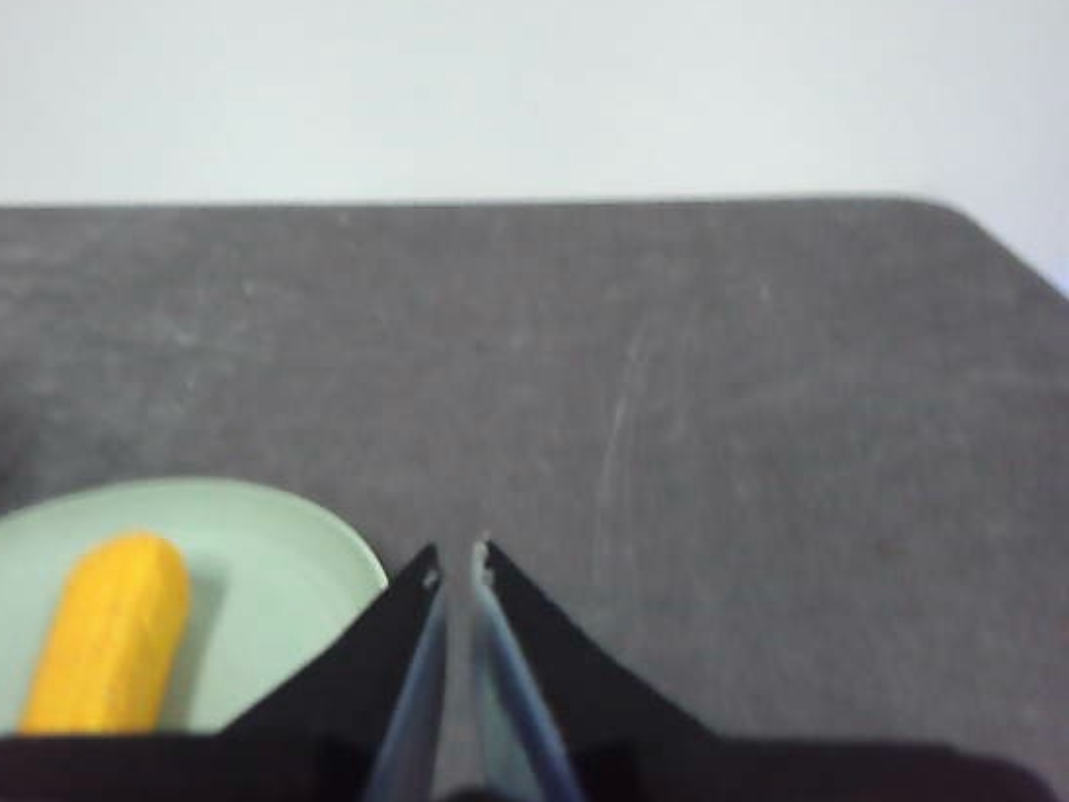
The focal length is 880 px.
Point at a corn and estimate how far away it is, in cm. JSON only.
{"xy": [104, 666], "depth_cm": 27.2}
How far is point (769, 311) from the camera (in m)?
0.56
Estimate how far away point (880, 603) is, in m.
0.34
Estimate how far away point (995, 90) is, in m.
0.70
